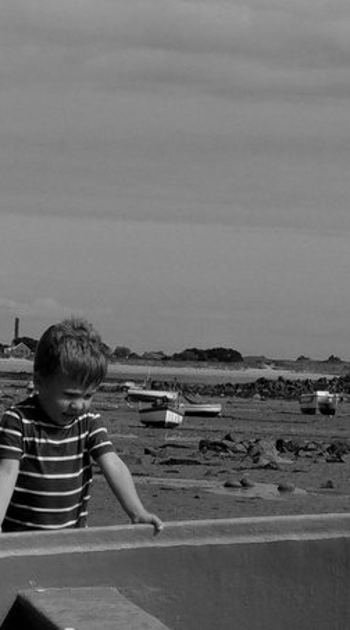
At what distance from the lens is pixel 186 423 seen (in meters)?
29.2

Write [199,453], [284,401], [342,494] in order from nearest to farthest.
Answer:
[342,494] < [199,453] < [284,401]

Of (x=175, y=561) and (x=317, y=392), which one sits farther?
(x=317, y=392)

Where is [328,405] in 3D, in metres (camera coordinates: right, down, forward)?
(3.74, 2.22, 33.78)

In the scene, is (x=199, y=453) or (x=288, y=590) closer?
(x=288, y=590)

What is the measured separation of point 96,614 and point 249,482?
9627 millimetres

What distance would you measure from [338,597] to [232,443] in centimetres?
1356

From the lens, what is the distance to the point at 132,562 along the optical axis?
21.7ft

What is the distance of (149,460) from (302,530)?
11.6 metres

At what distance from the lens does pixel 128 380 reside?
181 feet

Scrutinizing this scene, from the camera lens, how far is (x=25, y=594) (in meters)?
6.08

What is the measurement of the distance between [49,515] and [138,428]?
1990cm

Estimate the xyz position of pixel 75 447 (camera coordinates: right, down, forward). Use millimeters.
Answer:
(-460, 615, 6413)

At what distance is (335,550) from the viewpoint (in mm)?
7046

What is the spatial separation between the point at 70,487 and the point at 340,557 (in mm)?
1494

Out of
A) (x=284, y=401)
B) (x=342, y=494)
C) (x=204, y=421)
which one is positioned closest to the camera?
(x=342, y=494)

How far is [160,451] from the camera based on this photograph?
1988cm

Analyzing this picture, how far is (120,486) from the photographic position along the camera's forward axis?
6.47 meters

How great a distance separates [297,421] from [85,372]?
83.2ft

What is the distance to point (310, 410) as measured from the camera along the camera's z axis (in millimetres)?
34581

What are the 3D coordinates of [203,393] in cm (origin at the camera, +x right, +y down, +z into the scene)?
(96, 264, 4653)

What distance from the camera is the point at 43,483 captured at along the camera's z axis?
21.3 ft

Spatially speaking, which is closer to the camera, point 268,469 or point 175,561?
point 175,561
